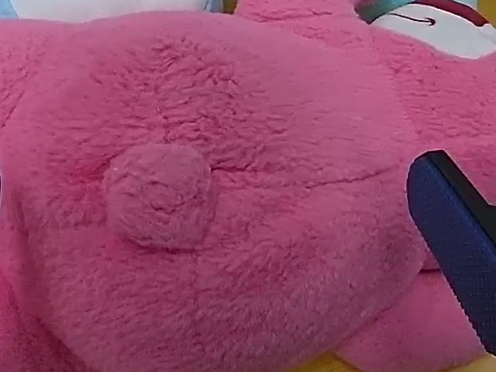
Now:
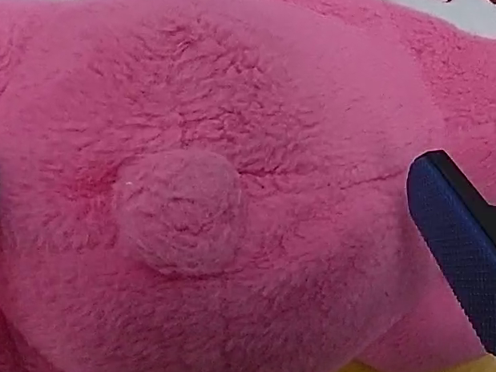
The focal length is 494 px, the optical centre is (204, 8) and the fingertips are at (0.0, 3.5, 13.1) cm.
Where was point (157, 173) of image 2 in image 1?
[140, 162]
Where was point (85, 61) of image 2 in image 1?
[88, 72]
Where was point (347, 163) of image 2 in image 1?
[312, 165]
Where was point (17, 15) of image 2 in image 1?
[34, 34]
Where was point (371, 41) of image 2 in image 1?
[349, 61]
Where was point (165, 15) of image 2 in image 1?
[155, 35]
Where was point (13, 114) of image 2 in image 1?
[26, 115]
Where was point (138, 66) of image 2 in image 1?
[131, 76]
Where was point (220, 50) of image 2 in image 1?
[200, 64]
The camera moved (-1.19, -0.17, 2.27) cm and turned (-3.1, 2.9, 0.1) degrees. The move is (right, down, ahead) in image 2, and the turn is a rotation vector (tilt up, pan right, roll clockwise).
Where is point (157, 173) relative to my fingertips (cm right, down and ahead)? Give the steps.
Match in image 1: (140, 162)
Lens distortion: small
Without the rotation = (140, 162) rotated by (3.1, -2.9, -0.1) degrees = (116, 134)
Disparity in x = 116 - 157 = -41 px
Pixels from centre = 116 - 204 = -88 px
Depth = (focal length * move right - pixels from centre * move ahead) / disparity = (494 * (-1.19) - (-88) * 2.27) / (-41) = (-587.86 - (-199.76)) / (-41) = -388.1 / (-41) = 9.5 cm
Right of the camera = (x - centre x) * depth / focal length = (157 - 204) * 9.5 / 494 = -0.9 cm
Down from the camera = (y - centre y) * depth / focal length = (173 - 8) * 9.5 / 494 = 3.2 cm
From the fingertips = (right, down, depth) - fingertips = (-0.9, 3.2, 9.5) - (0.0, 3.5, 13.1) = (-0.9, -0.3, -3.6) cm
Between the fingers? maybe
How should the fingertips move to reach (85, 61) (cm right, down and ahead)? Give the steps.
Match in image 1: (88, 72)
Lens distortion: small
Without the rotation = (88, 72) rotated by (3.1, -2.9, -0.1) degrees = (62, 46)
Disparity in x = 62 - 85 = -23 px
Pixels from centre = 62 - 204 = -142 px
Depth = (focal length * move right - pixels from centre * move ahead) / disparity = (494 * (-1.19) - (-142) * 2.27) / (-23) = (-587.86 - (-322.34)) / (-23) = -265.52 / (-23) = 11.5 cm
Right of the camera = (x - centre x) * depth / focal length = (85 - 204) * 11.5 / 494 = -2.8 cm
Down from the camera = (y - centre y) * depth / focal length = (61 - 8) * 11.5 / 494 = 1.2 cm
From the fingertips = (right, down, depth) - fingertips = (-2.8, 1.2, 11.5) - (0.0, 3.5, 13.1) = (-2.8, -2.3, -1.6) cm
Between the fingers? no
